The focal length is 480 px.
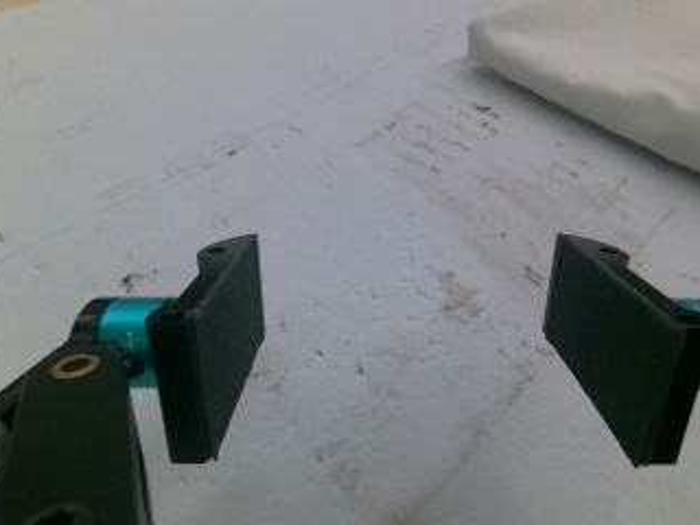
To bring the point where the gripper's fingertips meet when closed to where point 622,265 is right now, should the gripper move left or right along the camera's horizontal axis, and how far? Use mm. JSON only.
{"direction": "right", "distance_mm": 39}

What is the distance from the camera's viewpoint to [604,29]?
24.7 centimetres

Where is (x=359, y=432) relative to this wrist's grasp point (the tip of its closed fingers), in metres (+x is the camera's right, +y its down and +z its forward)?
(-0.010, 0.042, 0.025)

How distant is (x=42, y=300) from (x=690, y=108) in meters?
0.267

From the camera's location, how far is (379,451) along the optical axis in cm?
13.5

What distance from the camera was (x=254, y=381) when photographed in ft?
0.485

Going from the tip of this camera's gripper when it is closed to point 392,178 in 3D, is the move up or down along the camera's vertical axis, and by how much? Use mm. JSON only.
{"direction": "up", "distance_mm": 44}

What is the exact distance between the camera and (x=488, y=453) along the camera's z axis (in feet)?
0.441

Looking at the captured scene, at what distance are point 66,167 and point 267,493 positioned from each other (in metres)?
0.166

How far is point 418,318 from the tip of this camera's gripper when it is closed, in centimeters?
5.2

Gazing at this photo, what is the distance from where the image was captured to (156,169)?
0.209m

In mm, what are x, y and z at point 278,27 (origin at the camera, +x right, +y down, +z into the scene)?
(-44, -146, 295)

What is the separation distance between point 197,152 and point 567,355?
7.02 inches

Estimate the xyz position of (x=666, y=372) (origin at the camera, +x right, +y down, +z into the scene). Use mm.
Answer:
(49, 17, 71)

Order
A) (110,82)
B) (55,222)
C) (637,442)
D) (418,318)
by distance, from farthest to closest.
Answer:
(110,82) → (55,222) → (418,318) → (637,442)

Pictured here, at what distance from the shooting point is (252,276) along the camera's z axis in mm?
107

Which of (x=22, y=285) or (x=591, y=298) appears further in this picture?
(x=22, y=285)

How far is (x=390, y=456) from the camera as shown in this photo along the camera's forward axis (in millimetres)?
134

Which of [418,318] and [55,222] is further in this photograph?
[55,222]

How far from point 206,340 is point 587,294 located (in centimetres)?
7.2

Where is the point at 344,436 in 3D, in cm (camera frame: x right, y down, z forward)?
(-0.1, 5.0, 13.7)

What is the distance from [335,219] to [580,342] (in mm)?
115

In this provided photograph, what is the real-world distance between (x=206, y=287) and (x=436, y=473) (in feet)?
0.286

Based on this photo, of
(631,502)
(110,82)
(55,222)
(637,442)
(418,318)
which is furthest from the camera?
(110,82)

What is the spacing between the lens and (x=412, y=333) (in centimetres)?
15.9

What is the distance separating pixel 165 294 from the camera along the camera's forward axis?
16.8cm
